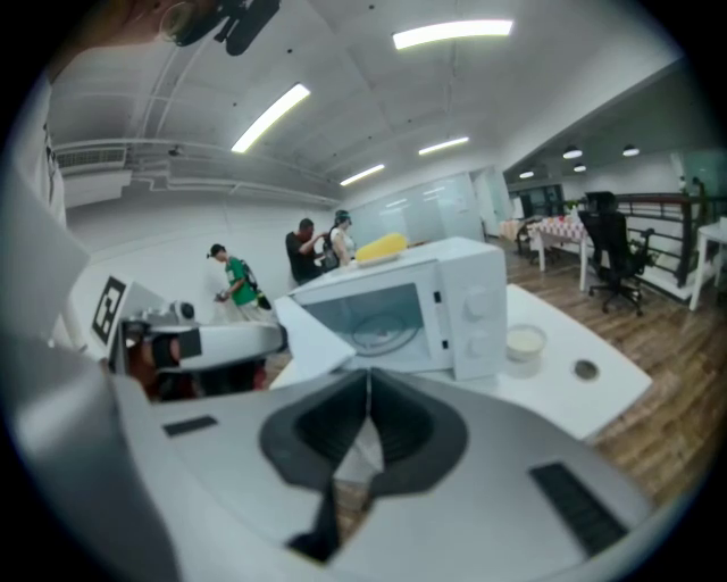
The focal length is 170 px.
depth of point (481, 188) 4.2 m
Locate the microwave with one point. (454, 301)
